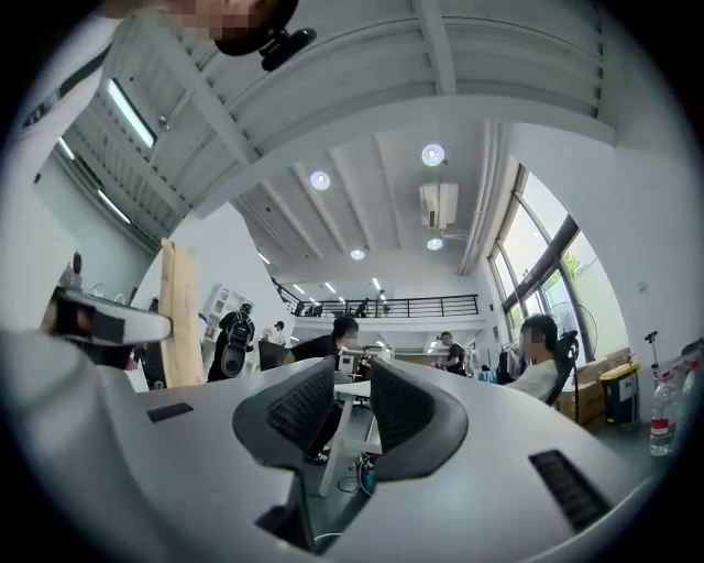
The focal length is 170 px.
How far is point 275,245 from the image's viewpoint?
7306mm

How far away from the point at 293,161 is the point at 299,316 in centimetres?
686.5

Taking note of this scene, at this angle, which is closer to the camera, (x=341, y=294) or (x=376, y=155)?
(x=376, y=155)

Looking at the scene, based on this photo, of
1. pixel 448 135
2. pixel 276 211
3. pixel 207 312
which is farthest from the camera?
pixel 276 211

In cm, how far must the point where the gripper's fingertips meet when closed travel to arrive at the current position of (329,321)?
677.2

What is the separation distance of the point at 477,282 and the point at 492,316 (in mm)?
1427

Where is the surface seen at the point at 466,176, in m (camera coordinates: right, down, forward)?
(3.191, -2.833, 3.623)

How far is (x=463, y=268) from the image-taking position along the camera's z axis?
17.764 feet

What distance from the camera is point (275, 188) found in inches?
200.84

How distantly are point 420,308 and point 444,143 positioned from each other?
16.546 ft

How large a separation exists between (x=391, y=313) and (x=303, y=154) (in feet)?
18.623

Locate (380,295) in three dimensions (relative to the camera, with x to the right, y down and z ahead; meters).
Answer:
(1.208, 0.709, 6.982)

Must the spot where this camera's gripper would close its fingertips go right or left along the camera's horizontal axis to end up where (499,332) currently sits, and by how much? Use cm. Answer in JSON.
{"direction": "right", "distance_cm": 396.9}

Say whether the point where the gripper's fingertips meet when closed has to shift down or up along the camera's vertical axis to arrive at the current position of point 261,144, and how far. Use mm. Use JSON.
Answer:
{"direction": "up", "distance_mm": 1442}

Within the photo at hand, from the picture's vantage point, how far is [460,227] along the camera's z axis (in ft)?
16.490

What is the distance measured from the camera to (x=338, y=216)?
601.3 cm

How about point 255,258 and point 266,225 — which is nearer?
point 255,258

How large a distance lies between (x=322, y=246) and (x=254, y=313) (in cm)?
462.9

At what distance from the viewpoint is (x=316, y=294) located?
26.793 ft

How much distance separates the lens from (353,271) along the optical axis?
7.135 m

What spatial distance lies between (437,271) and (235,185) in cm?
643.2

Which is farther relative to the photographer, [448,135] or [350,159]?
[350,159]

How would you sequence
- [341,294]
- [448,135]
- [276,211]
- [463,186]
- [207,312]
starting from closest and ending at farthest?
1. [207,312]
2. [448,135]
3. [463,186]
4. [276,211]
5. [341,294]

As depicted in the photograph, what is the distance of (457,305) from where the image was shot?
5.169 meters

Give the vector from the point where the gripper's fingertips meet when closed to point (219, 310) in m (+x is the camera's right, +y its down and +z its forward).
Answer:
(-2.582, 0.575, 2.615)

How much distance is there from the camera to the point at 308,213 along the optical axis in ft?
19.630

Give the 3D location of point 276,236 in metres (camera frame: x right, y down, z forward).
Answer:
(-3.301, -1.837, 6.834)
